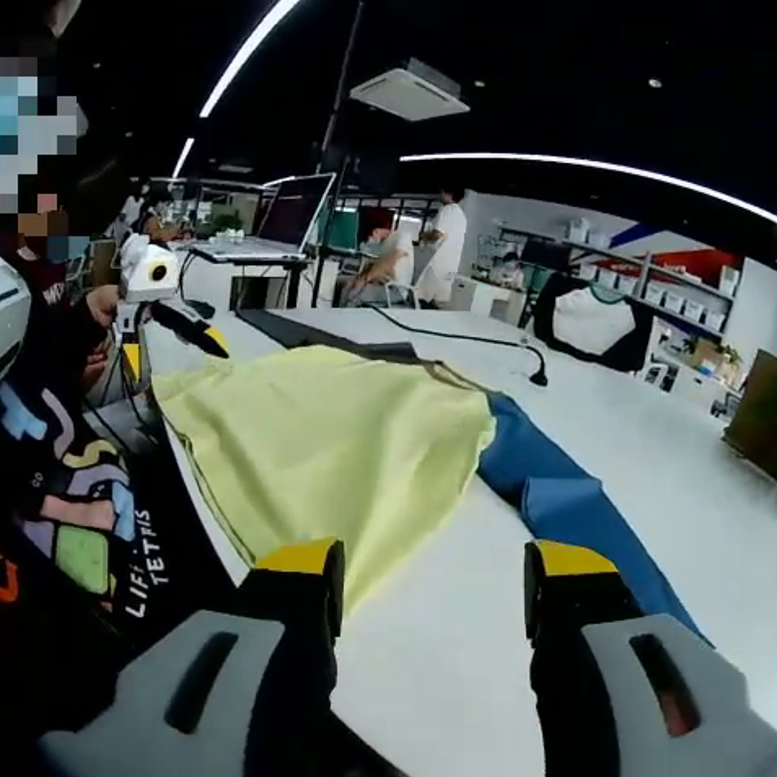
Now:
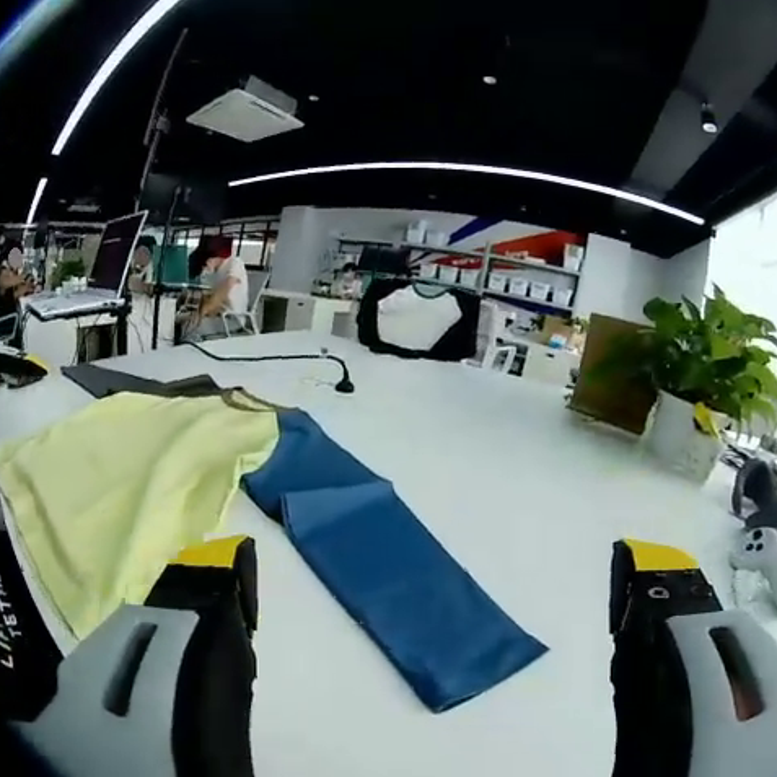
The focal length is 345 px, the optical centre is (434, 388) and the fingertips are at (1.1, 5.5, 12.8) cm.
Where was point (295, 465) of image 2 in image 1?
[514, 449]
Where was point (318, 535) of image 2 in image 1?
[548, 520]
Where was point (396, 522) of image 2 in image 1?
[606, 518]
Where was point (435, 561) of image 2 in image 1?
[640, 561]
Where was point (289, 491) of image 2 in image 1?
[528, 476]
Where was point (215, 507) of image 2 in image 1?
[456, 482]
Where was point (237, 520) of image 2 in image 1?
[472, 497]
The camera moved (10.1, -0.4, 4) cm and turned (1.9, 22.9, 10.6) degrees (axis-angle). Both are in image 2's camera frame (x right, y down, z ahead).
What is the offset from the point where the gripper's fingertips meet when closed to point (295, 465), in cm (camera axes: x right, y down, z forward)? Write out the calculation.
Match in image 1: (514, 449)
Lens distortion: too large to triangulate
Depth ≈ 33.9 cm
Right of the camera ≈ -14.7 cm
Down from the camera ≈ 8.2 cm
Offset = (right, down, depth) - fingertips = (-14.7, 8.2, 33.9) - (1.1, 5.5, 12.8) = (-15.8, 2.7, 21.1) cm
Between the fingers? no
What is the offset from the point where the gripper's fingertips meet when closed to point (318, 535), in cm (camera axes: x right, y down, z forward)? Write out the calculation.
Match in image 1: (548, 520)
Lens distortion: too large to triangulate
Depth ≈ 25.1 cm
Right of the camera ≈ -9.4 cm
Down from the camera ≈ 12.0 cm
Offset = (right, down, depth) - fingertips = (-9.4, 12.0, 25.1) - (1.1, 5.5, 12.8) = (-10.5, 6.5, 12.3) cm
Between the fingers? no
